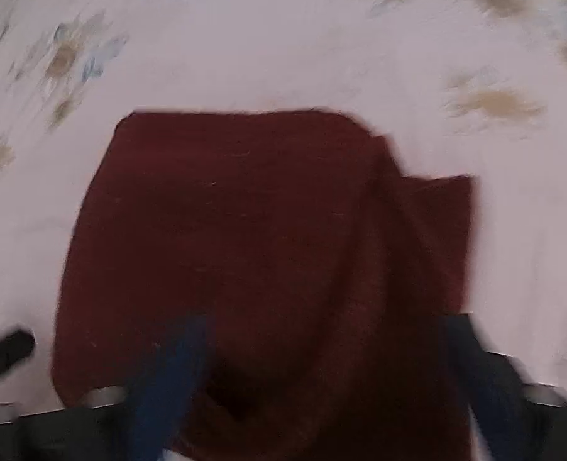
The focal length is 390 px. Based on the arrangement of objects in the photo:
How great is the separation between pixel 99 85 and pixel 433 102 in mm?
358

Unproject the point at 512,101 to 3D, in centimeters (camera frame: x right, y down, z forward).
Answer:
(18.6, -10.6, 26.6)

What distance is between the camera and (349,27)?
0.336 metres

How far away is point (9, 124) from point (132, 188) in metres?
0.354

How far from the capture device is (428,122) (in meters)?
0.278

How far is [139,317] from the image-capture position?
0.650 ft

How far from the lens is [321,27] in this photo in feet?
1.129

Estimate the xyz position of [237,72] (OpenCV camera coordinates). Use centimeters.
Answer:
(-4.6, -14.8, 34.3)

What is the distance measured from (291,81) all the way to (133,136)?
0.475 ft

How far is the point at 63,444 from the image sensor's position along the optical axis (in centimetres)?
5.9

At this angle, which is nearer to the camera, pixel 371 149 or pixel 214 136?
pixel 371 149

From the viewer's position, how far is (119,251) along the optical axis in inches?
8.56

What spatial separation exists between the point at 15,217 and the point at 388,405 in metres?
0.396

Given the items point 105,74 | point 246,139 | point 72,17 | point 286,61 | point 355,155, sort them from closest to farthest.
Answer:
1. point 355,155
2. point 246,139
3. point 286,61
4. point 105,74
5. point 72,17

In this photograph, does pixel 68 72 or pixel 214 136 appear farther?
pixel 68 72

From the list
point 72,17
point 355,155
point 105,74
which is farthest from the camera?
point 72,17

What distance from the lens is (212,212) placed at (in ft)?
0.710

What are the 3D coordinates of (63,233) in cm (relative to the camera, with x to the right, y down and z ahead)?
(-20.6, 0.4, 32.0)

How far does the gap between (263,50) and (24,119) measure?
0.329 meters

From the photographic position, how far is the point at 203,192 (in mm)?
223

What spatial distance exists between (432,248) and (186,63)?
302mm

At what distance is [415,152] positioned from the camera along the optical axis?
0.272 m

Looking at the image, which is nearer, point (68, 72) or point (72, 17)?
point (68, 72)
